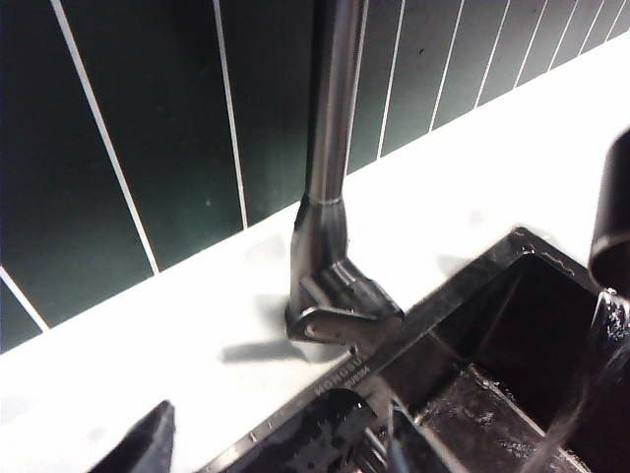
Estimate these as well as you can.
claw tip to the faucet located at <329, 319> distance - 14.1 cm.
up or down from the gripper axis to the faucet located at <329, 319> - Down.
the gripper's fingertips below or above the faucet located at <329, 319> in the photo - Below.
